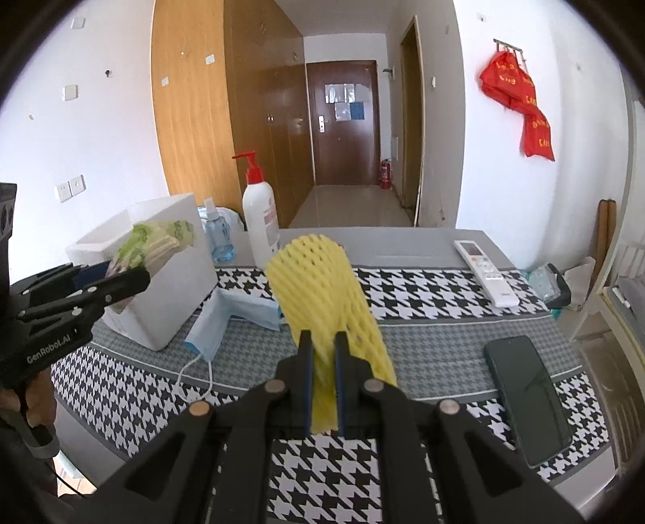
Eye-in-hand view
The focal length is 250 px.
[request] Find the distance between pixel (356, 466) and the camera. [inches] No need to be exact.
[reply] Roughly 6 in.
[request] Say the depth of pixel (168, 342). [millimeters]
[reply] I'd say 283 mm.
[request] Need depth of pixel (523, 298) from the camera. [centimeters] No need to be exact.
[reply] Pixel (523, 298) sits about 30 cm away.
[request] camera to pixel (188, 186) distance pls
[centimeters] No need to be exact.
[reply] The depth is 141 cm.
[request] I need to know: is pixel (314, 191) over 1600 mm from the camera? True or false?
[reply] True
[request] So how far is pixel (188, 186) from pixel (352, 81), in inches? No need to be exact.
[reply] Estimated: 115 in.
